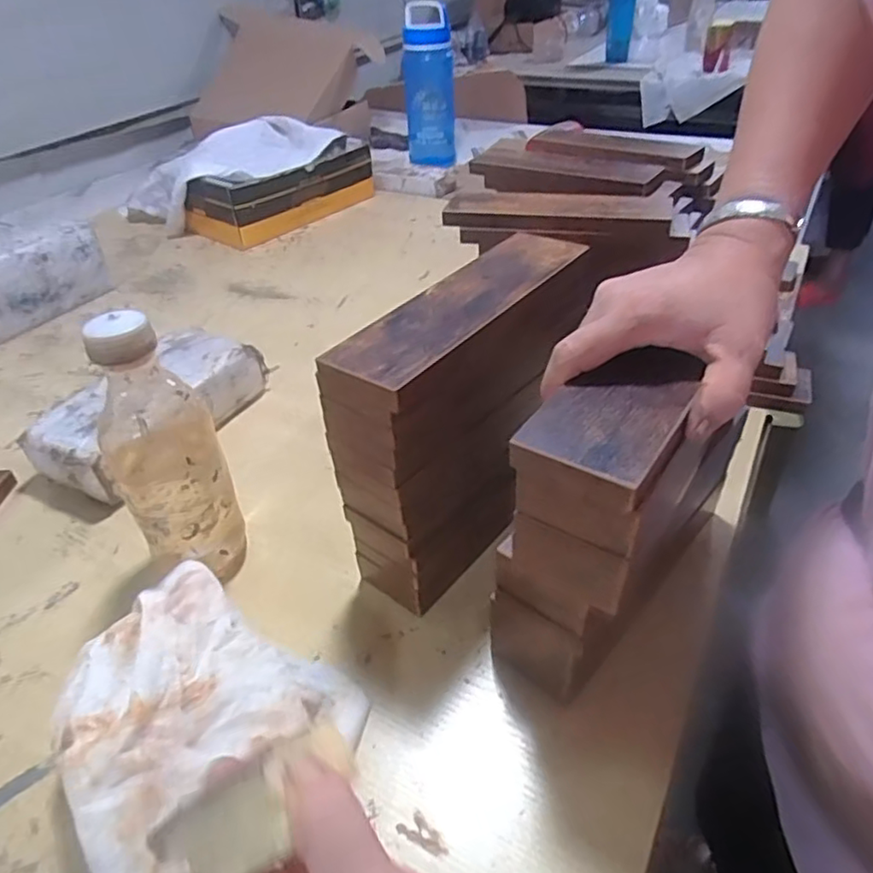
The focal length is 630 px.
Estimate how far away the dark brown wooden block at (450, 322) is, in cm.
39.9
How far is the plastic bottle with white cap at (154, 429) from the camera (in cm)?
44.0
